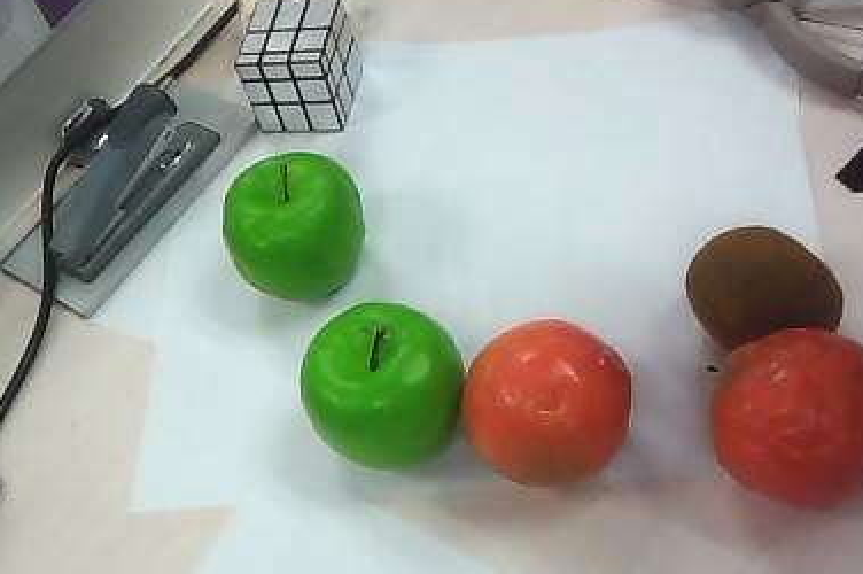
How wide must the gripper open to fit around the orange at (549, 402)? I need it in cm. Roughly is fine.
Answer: 7 centimeters
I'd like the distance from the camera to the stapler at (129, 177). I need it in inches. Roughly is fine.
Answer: 26 inches
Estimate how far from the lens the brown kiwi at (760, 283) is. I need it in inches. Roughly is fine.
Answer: 19 inches
